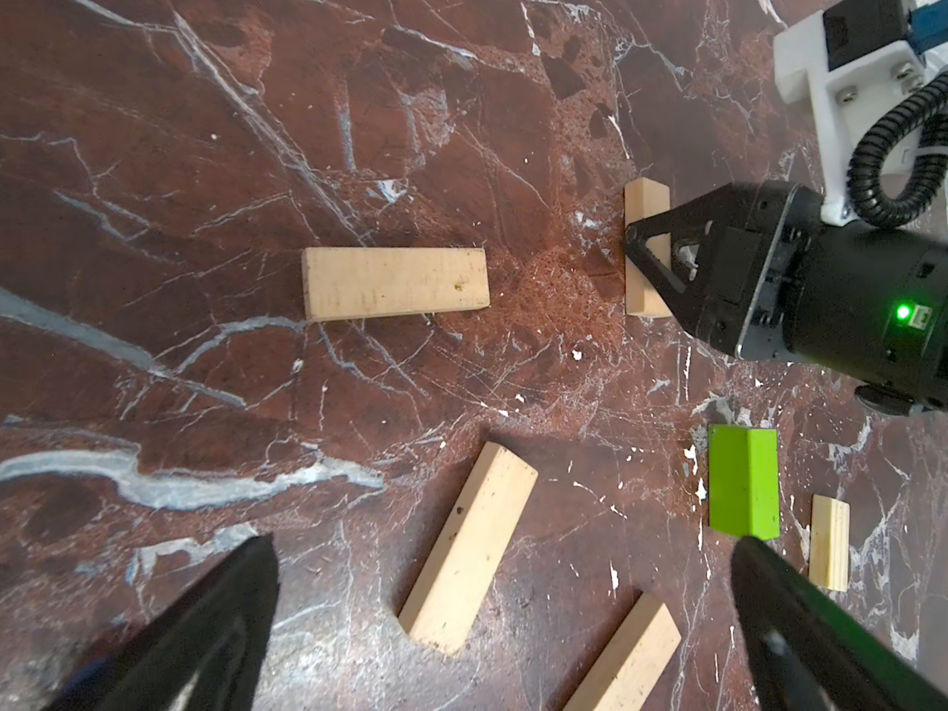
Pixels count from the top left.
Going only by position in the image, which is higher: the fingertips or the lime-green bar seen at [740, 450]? The lime-green bar seen at [740, 450]
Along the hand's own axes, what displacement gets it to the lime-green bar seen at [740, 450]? Right 0.145m; down 0.108m; forward 0.146m
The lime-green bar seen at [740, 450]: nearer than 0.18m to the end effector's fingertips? No
